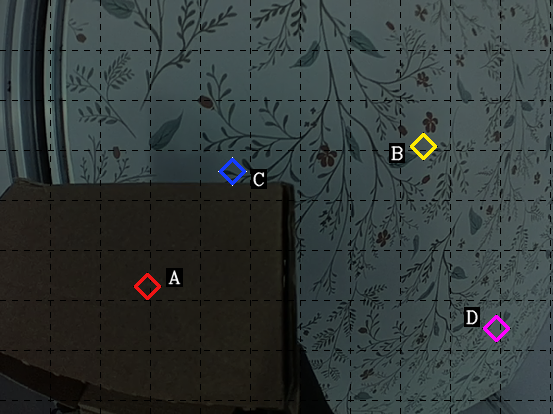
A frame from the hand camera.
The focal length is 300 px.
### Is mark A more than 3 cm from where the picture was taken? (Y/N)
Y

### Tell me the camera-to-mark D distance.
33.8 cm

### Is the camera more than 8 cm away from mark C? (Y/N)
Y

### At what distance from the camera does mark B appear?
21.9 cm

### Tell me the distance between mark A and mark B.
22.7 cm

